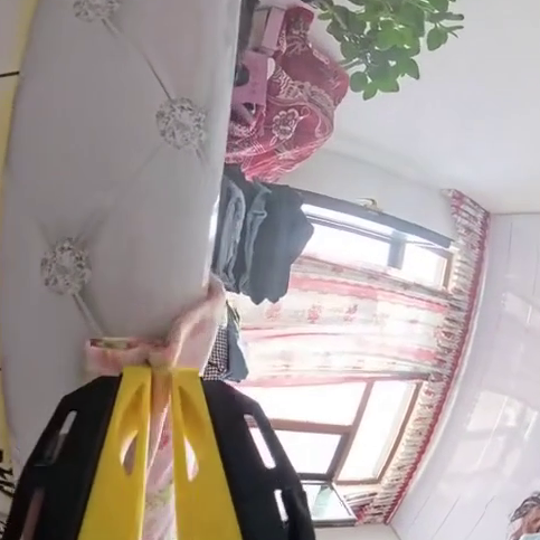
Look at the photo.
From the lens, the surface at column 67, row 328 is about 14.4 cm away.
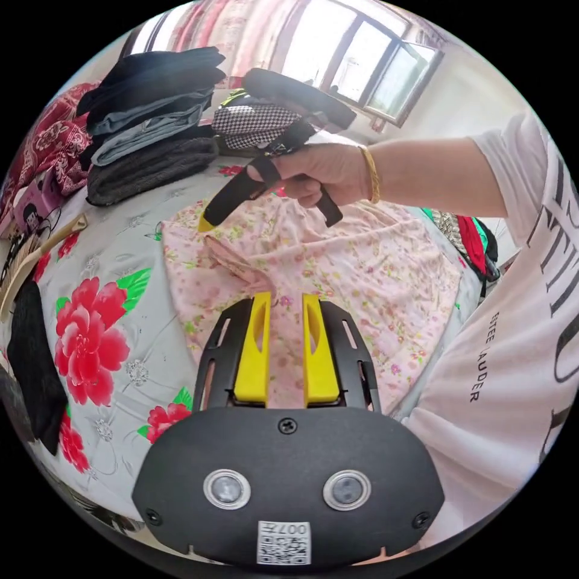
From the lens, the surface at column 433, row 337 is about 25.5 cm away.
